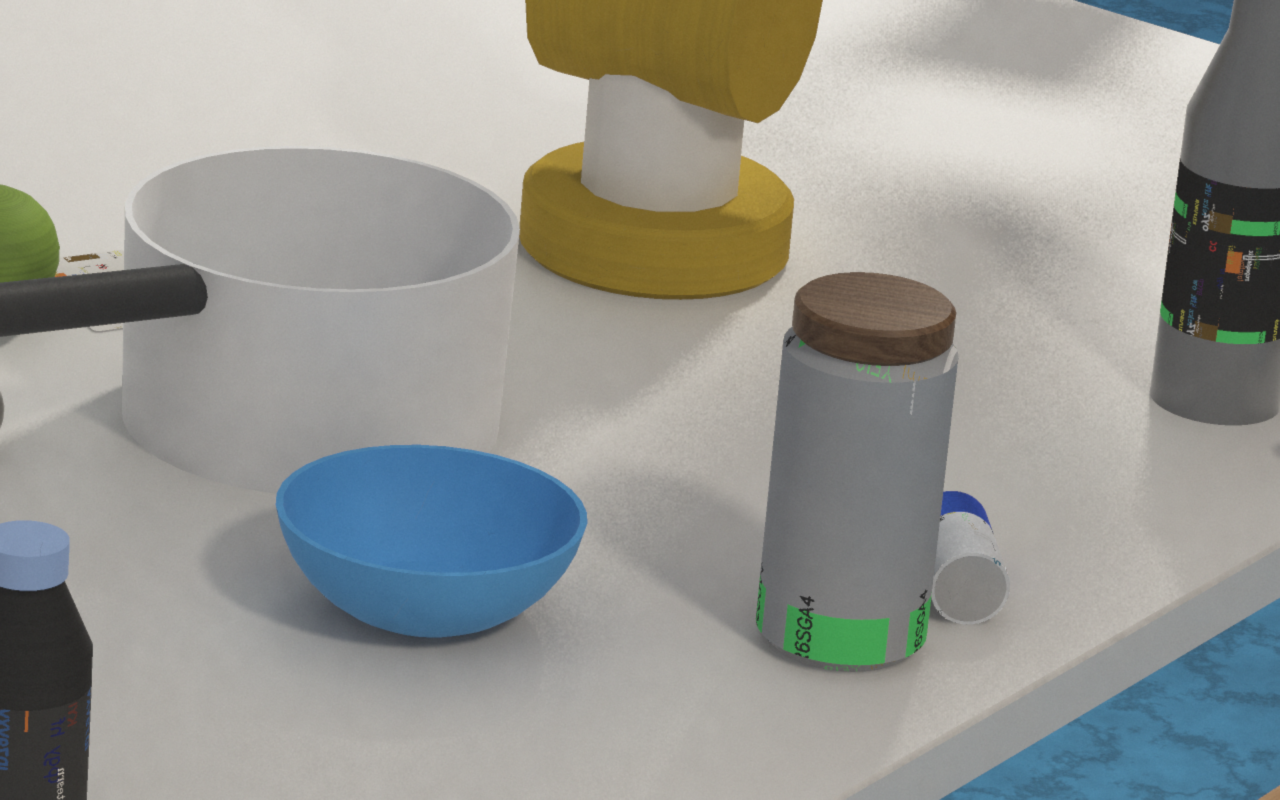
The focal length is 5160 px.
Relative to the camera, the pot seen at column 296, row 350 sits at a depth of 2.16 meters.
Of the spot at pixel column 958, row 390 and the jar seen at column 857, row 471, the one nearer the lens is the jar seen at column 857, row 471.
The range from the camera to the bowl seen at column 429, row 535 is 2.13 meters.
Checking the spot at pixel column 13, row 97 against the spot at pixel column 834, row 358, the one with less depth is the spot at pixel column 834, row 358.
